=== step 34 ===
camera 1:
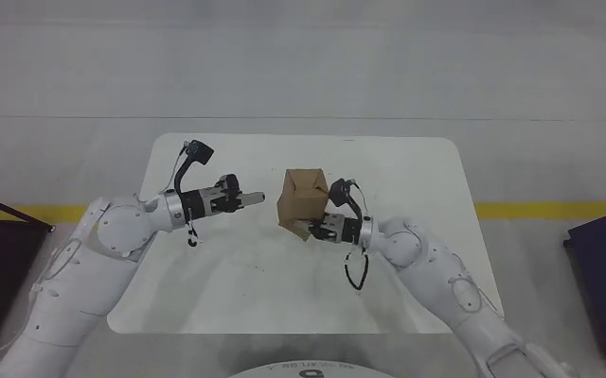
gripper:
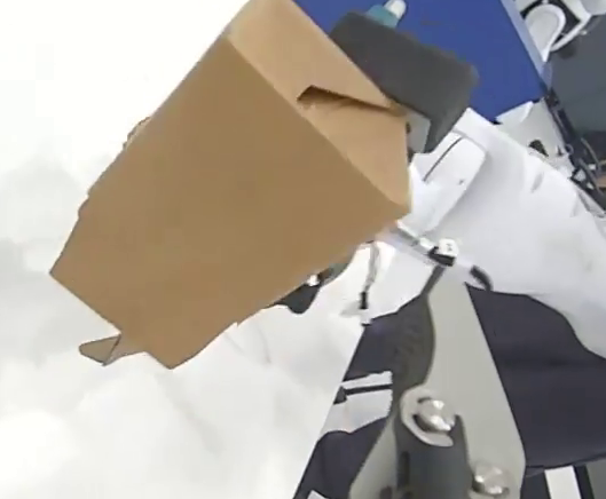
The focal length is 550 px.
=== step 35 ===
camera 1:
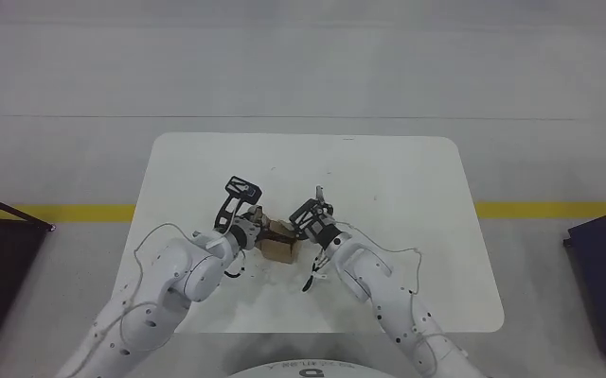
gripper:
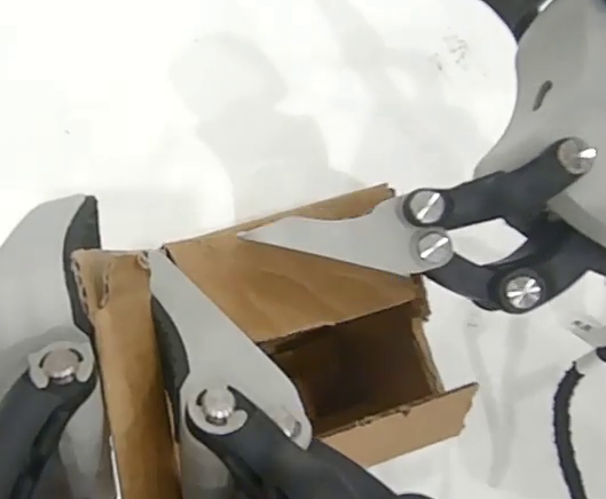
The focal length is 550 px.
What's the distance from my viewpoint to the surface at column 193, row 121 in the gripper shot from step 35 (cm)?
24.9 cm

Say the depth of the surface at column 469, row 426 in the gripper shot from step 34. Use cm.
9.7 cm

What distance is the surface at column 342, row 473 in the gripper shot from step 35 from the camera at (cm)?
8.3 cm

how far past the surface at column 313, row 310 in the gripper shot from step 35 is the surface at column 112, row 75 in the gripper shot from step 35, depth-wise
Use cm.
7.6 cm

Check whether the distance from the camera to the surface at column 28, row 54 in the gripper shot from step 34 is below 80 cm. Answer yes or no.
yes

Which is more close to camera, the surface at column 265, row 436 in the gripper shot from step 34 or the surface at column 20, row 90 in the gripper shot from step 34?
the surface at column 20, row 90 in the gripper shot from step 34

